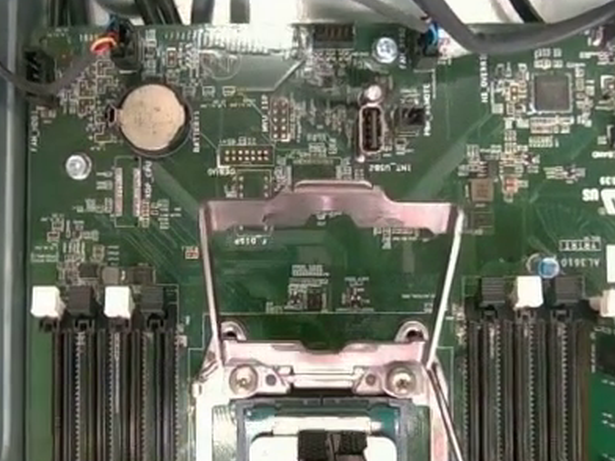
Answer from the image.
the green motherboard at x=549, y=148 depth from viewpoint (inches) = 7.5
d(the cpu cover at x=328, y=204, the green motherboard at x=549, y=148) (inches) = 2.8
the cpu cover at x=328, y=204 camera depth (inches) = 7.4
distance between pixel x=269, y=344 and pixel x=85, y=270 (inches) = 2.4
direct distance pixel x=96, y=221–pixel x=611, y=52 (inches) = 6.6
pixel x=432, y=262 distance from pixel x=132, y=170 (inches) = 3.8
